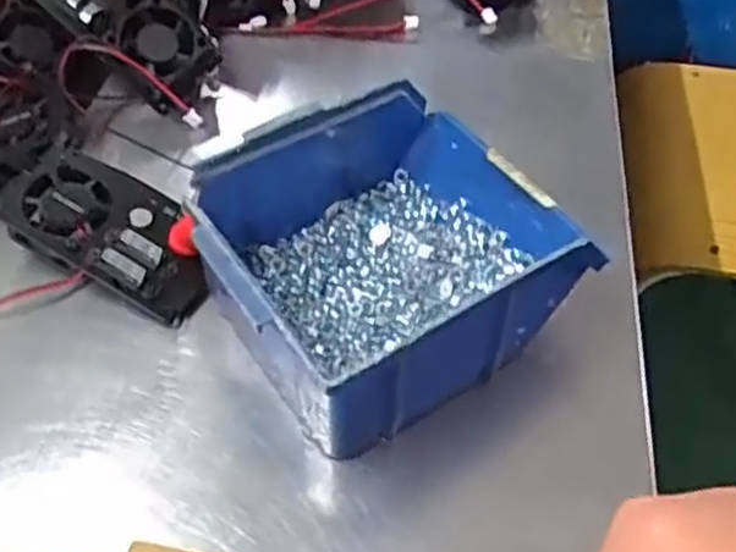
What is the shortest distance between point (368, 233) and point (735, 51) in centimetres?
122.1

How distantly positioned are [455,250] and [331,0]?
0.27 metres

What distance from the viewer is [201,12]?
495 millimetres

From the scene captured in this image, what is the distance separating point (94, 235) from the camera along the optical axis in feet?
1.24

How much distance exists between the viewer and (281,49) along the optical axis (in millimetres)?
506

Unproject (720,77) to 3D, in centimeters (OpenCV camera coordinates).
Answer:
(45.3, -25.5, 107.4)

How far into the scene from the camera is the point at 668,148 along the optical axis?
1.03 metres

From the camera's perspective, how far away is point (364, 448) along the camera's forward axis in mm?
332

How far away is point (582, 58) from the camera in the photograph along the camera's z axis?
506 mm

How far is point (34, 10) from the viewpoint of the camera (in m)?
0.45

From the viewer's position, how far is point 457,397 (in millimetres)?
356

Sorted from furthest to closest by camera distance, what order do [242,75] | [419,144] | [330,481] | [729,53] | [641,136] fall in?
[729,53] → [641,136] → [242,75] → [419,144] → [330,481]

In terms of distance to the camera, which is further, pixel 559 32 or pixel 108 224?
pixel 559 32

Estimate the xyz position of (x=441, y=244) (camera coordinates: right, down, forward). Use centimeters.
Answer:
(3.4, -1.4, 38.9)

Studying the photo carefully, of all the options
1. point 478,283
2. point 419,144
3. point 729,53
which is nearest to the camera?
point 478,283

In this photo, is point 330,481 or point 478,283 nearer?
point 330,481

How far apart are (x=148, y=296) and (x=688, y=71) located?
36.63 inches

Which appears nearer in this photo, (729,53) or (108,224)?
(108,224)

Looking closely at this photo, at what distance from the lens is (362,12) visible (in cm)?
53.1

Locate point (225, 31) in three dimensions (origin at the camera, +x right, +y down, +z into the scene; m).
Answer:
(-0.086, -0.148, 0.511)

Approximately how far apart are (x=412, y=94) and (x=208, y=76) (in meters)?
0.15

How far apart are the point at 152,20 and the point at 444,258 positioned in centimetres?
20.7
